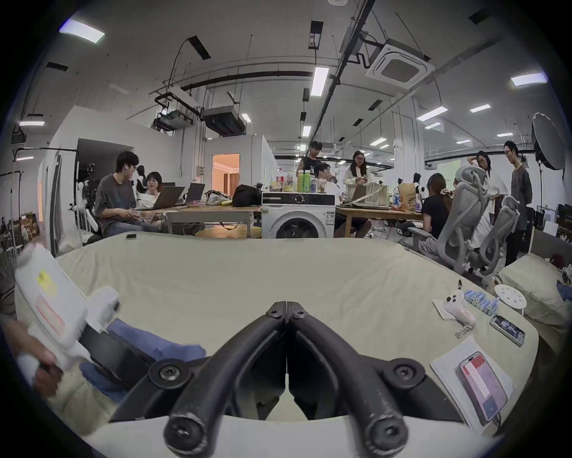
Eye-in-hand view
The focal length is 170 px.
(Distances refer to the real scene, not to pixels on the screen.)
The straight-line distance between the spot at (193,127) and the spot at (166,191) is 5.67m.
Measured from the camera, the spot at (166,227) is 1.34m away.
The spot at (196,157) lies at a distance from the spot at (210,195) of about 5.29m.
Looking through the camera, the spot at (166,191) is about 1.06m away.
